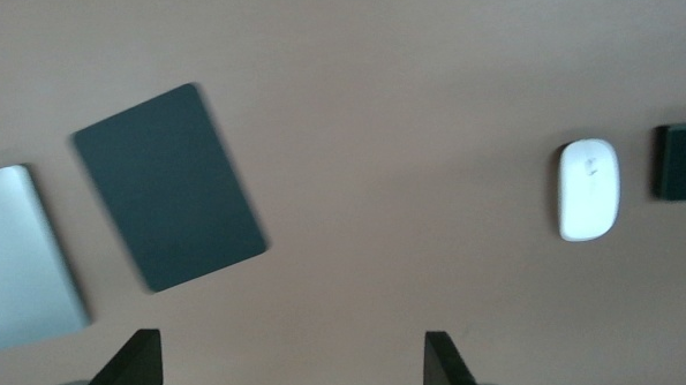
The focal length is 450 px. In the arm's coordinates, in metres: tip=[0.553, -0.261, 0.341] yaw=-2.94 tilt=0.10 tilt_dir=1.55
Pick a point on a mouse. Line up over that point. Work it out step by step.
Mouse: pixel (589, 190)
Going straight down, the gripper lands at: (318, 183)
Error right in the picture ≈ 0.292 m
Error up in the picture ≈ -0.009 m
Picture right, in the arm's axes = (cos(yaw), sin(yaw)) = (cos(-2.94), sin(-2.94)) = (-0.980, -0.200)
Picture up, in the arm's axes = (-sin(yaw), cos(yaw)) = (0.200, -0.980)
Move = error right * picture right + error up * picture up = 0.292 * (-0.980, -0.200) + (-0.009) * (0.200, -0.980) = (-0.288, -0.050) m
Goal = tip + move = (0.553, -0.261) + (-0.288, -0.050) = (0.265, -0.311) m
Distance to move = sqrt((-0.288)^2 + (-0.050)^2) = 0.292 m
Already lined up (within 0.02 m)? 0.292 >= 0.02, so no
